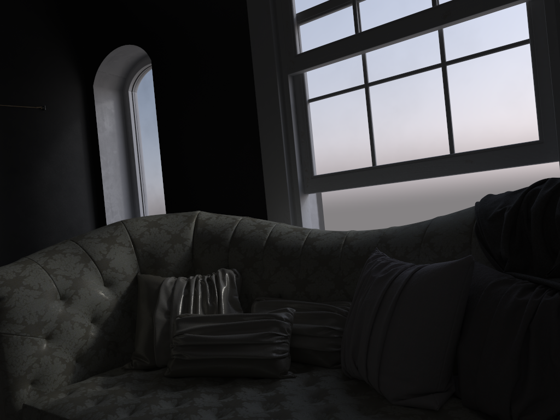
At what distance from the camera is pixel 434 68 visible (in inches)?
96.1

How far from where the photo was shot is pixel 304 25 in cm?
284

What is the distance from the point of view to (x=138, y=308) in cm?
227

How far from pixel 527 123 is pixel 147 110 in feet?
10.7

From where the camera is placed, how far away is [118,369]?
2.16m

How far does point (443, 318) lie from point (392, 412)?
1.02ft

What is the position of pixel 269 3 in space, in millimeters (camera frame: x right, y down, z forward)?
(-64, -1303, 2915)

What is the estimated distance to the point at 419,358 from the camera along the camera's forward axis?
57.0 inches

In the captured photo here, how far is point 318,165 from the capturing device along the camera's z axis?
2.90 metres

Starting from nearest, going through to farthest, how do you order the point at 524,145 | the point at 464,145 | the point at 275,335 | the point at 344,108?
the point at 275,335 → the point at 524,145 → the point at 464,145 → the point at 344,108

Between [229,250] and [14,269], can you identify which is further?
[229,250]

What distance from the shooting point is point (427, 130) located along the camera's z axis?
2.49 metres

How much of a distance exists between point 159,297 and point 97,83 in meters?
2.86

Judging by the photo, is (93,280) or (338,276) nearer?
(338,276)

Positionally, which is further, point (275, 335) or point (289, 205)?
point (289, 205)

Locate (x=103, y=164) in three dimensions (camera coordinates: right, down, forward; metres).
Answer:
(-1.58, -0.49, 4.35)

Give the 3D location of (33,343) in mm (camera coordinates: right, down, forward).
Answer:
(-1023, 514, 2009)

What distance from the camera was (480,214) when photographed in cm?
175

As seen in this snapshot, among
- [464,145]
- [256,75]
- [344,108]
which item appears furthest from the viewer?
[256,75]

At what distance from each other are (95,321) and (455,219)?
1647mm

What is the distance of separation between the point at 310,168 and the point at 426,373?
5.48 ft

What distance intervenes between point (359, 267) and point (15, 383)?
1.47 m

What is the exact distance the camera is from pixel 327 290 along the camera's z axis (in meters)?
2.10
